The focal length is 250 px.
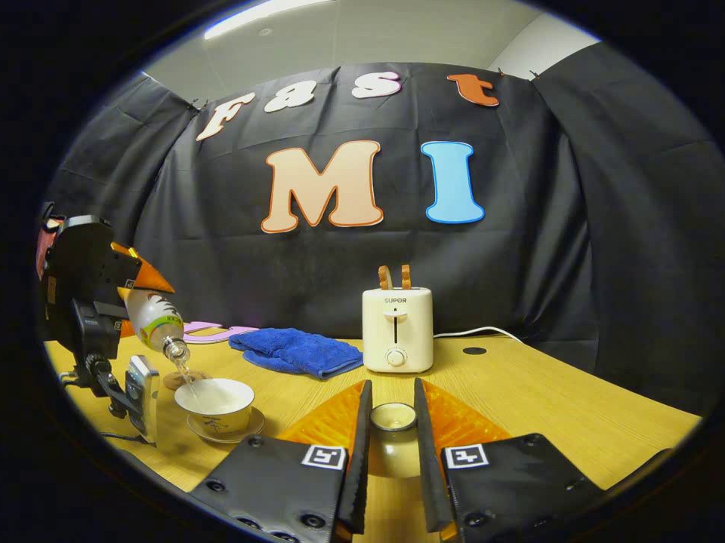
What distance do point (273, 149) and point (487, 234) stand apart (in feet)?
2.641

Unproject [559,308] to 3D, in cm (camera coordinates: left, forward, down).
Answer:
(-55.1, 51.2, 11.9)

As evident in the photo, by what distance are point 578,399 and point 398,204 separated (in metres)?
0.690

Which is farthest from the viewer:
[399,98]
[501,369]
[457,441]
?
[399,98]

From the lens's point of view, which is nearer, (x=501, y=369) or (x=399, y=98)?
(x=501, y=369)

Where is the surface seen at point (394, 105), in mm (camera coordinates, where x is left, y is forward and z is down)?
(-89, 691, -694)

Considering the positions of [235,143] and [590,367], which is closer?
[590,367]

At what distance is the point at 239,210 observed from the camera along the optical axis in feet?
2.532

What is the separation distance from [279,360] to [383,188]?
23.56 inches

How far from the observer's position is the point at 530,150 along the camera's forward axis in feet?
1.815

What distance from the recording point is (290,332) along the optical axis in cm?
60.3

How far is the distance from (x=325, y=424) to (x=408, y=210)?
0.680 m

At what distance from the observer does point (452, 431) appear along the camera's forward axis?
0.251ft

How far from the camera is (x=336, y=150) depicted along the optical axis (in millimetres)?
719

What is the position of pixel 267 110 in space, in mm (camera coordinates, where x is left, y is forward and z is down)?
(437, 767, -774)

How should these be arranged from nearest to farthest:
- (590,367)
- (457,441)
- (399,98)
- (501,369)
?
(457,441)
(501,369)
(590,367)
(399,98)

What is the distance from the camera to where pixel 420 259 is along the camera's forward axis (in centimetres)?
68.6

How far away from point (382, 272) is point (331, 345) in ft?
0.701

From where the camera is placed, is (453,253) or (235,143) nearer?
(453,253)

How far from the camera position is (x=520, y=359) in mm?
406

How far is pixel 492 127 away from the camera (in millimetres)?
619

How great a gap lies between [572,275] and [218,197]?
1.223 m

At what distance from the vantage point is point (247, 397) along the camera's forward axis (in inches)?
8.23
